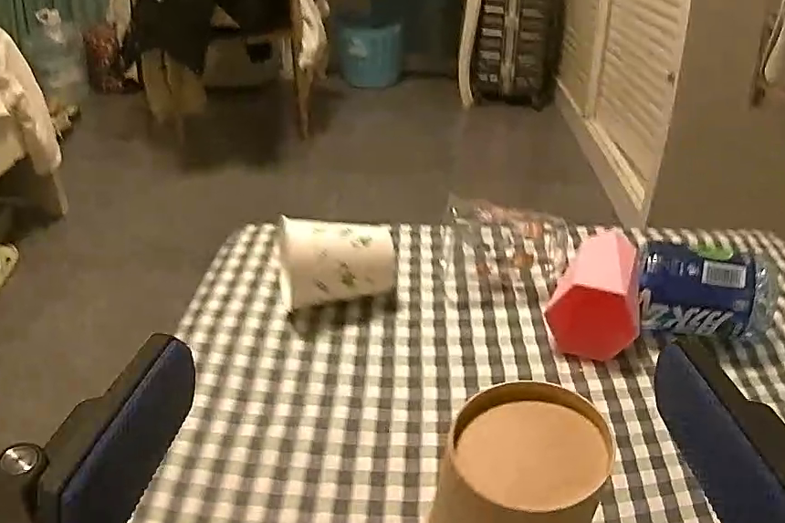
which direction does the brown paper cup at 520,488 need to be dragged to reach the white floral cup at 338,262, right or left? Answer: Left.
With the gripper fingers opening to 3.6 in, is the white floral cup at 338,262 narrow enough to fit between them? Return a boolean. Answer: True
Imagine someone sliding the pink box at 591,309 over to the white floral cup at 338,262. Right or left, in the image? Answer: Left.
The white floral cup at 338,262 remains still. In the picture, must the brown paper cup at 520,488 travel down or up to get to it? Answer: Up.
Vertically in the frame, which direction is the blue bottle at 707,291 from the brown paper cup at 520,488: down or up? Answer: Up.
Where the blue bottle at 707,291 is the reference, is the brown paper cup at 520,488 right or left of it in the photo? Answer: Left.
Does the brown paper cup at 520,488 lie closer to the camera than the pink box at 591,309, or farther from it? Answer: Closer.
